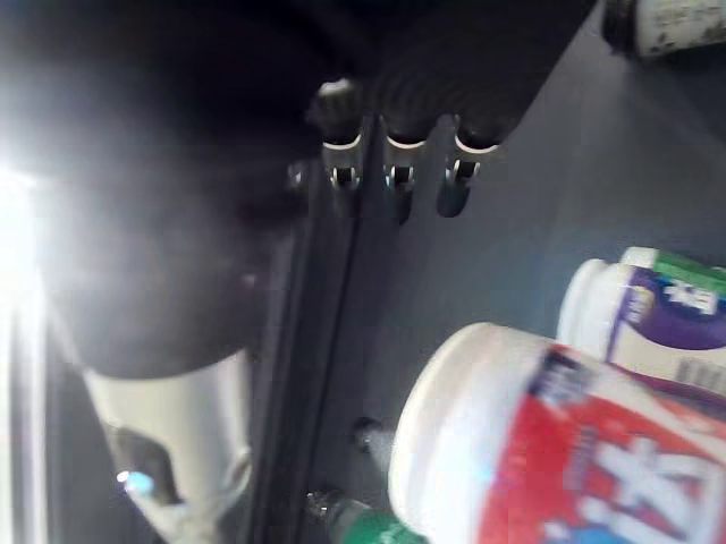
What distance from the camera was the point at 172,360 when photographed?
6.6 centimetres

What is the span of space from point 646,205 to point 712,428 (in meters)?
0.236

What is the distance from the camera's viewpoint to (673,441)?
75 millimetres

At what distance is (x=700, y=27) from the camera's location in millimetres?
204

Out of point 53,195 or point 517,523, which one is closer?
point 53,195

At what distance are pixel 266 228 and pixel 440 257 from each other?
326mm

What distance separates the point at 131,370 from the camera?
65 millimetres

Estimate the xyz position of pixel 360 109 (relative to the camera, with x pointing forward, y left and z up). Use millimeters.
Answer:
(77, -1, 40)

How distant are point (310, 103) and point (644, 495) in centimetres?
10.2

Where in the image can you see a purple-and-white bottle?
(664, 323)

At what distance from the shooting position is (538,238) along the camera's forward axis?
0.997ft

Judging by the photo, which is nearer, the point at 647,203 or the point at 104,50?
the point at 104,50

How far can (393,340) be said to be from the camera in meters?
0.404

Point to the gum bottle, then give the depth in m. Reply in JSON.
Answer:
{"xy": [533, 455], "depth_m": 0.079}

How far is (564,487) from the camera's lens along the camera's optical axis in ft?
0.248

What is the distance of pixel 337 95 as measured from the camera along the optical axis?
7.3cm

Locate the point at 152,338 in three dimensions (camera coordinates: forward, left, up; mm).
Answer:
(63, 37, -10)

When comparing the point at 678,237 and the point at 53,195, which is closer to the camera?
the point at 53,195

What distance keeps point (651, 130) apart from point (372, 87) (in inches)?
11.49
